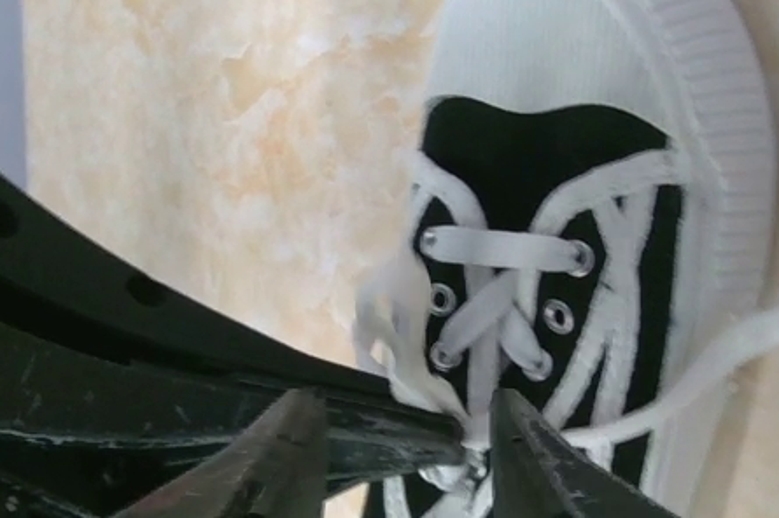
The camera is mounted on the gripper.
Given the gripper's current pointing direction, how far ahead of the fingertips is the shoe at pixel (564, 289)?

4.1 centimetres

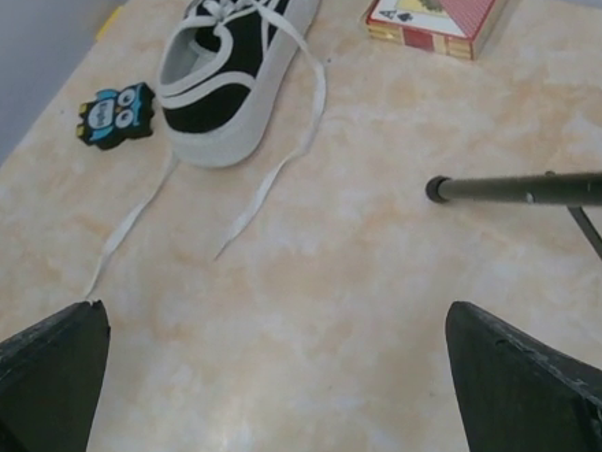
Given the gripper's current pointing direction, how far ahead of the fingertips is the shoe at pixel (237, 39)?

31.8 centimetres

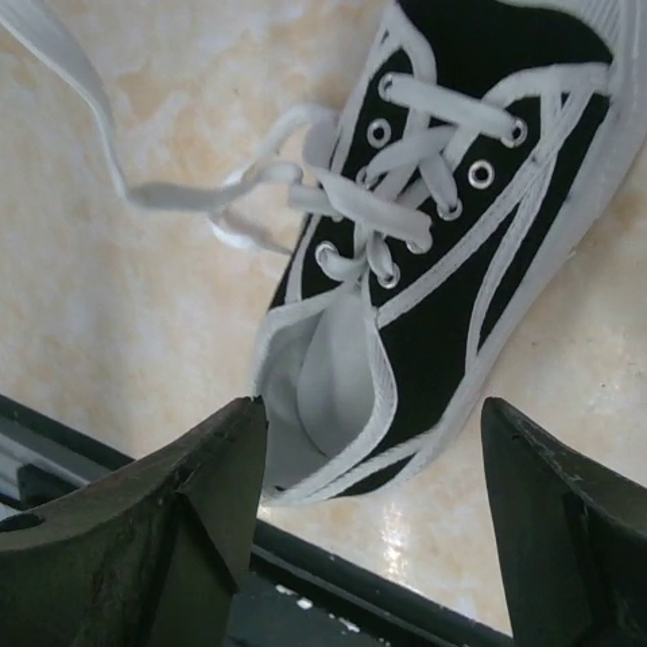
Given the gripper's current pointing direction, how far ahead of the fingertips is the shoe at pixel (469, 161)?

8.0 centimetres

